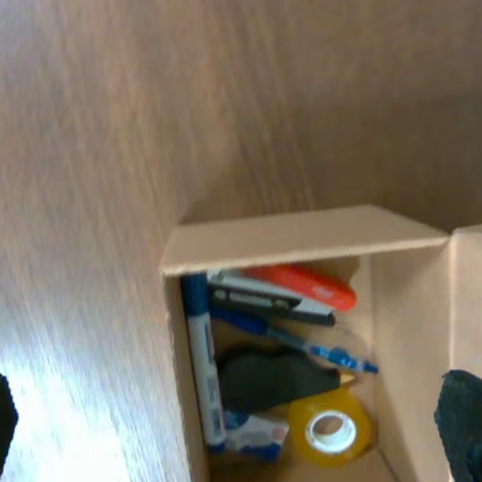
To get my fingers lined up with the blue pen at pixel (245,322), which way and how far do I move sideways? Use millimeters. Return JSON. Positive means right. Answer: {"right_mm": 9}
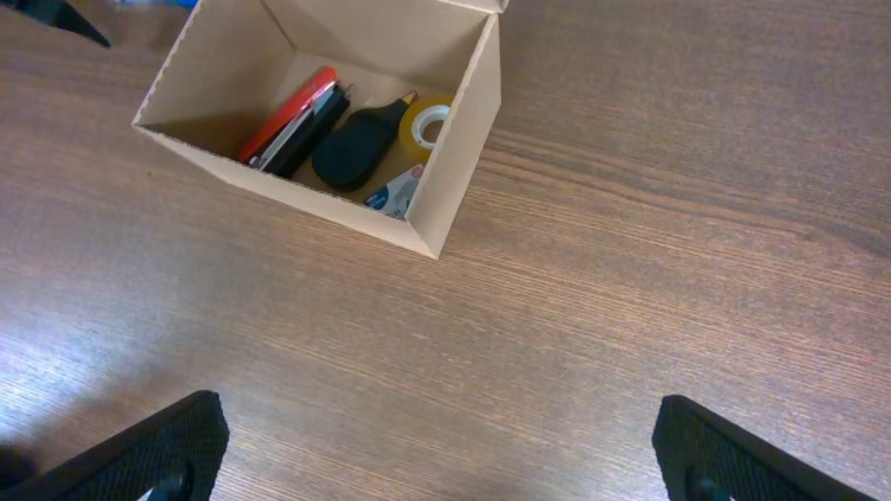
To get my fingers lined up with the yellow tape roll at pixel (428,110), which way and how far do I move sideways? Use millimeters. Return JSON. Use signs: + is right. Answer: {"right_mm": -12}
